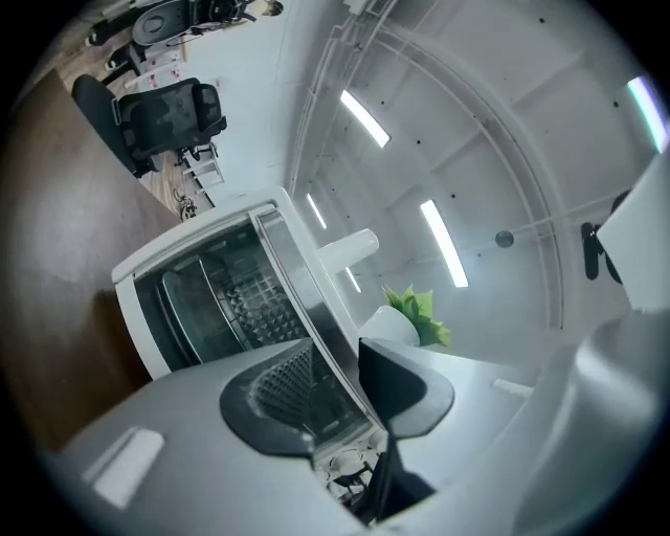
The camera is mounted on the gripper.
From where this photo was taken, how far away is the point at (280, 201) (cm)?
Around 17.0 cm.
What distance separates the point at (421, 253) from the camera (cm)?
Depth: 323.0 cm.
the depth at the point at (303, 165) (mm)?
4061 mm or so.
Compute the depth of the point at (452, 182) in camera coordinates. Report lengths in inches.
The point at (452, 182) sits about 78.7 in away.
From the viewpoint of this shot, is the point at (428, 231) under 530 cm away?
Yes
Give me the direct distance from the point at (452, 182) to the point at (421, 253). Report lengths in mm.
Straight line: 1623 mm.
